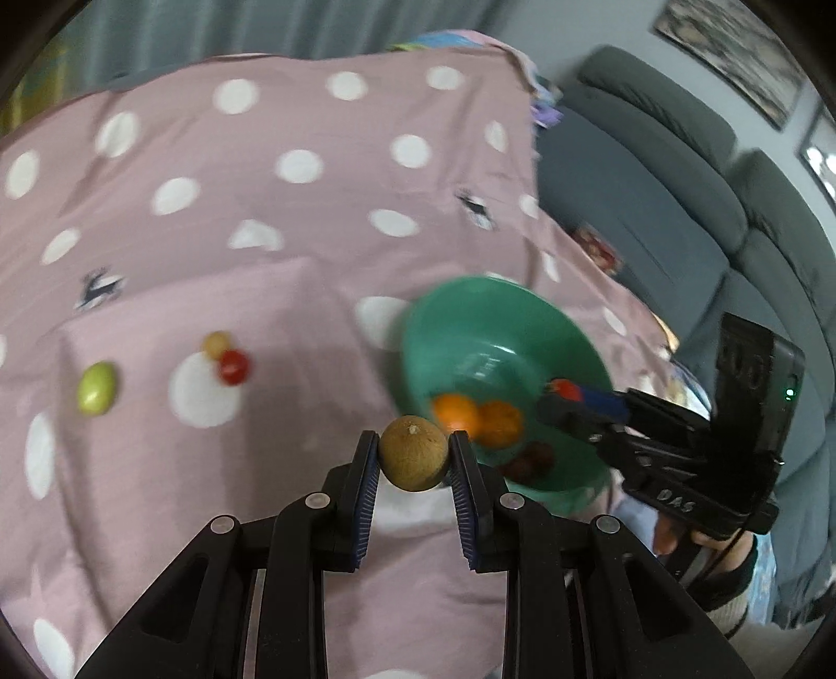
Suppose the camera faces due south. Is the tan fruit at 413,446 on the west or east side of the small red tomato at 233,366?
west
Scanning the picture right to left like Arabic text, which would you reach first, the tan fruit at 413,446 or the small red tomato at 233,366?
the tan fruit
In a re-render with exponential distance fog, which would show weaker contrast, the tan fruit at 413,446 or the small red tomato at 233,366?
the small red tomato
